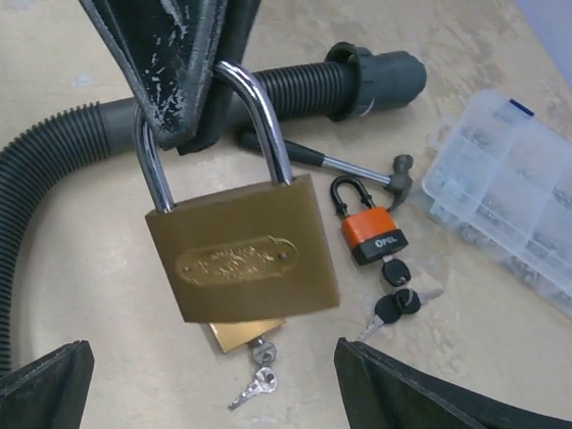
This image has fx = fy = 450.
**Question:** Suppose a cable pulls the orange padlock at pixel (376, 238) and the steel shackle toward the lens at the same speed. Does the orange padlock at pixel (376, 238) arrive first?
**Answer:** no

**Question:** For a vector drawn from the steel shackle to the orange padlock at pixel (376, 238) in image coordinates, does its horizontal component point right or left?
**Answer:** right

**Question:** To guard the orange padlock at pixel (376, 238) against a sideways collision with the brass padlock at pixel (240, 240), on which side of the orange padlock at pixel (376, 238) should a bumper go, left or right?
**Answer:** left

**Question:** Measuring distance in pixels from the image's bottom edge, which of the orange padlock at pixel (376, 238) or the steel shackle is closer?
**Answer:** the orange padlock

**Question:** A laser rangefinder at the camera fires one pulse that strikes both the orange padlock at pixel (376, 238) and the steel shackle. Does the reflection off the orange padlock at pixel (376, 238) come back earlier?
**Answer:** no

